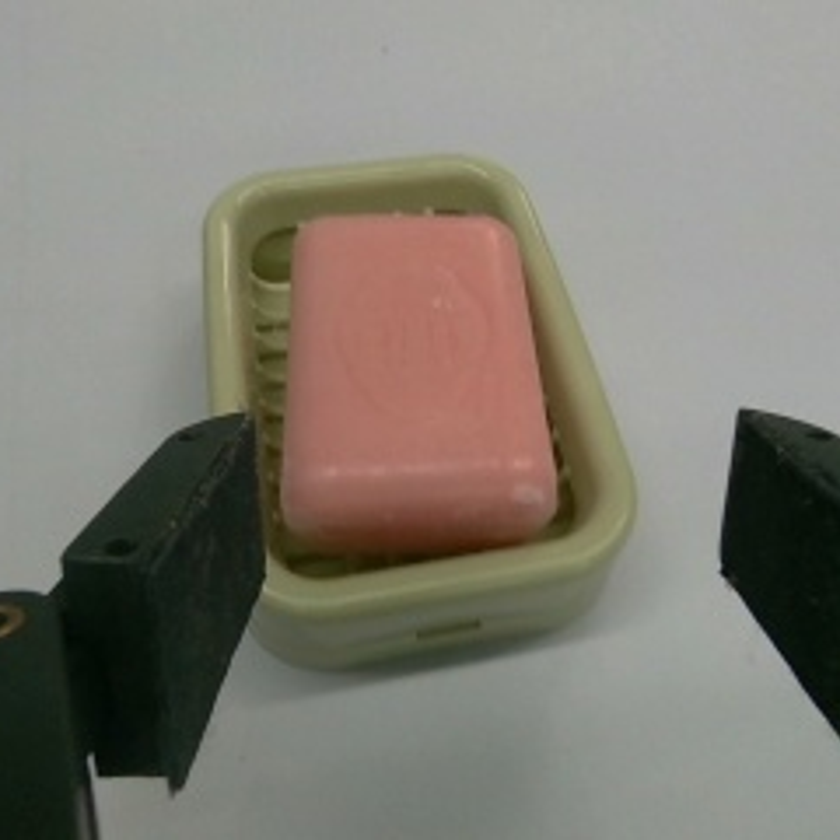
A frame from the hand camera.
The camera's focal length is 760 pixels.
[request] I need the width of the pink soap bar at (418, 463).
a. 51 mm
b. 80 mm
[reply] a.
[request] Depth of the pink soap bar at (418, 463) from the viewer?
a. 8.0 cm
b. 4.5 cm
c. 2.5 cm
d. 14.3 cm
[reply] d.
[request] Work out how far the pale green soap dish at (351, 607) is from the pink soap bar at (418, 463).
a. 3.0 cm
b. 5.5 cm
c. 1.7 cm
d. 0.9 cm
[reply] a.
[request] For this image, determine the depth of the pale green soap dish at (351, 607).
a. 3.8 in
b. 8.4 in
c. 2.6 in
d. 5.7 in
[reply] d.
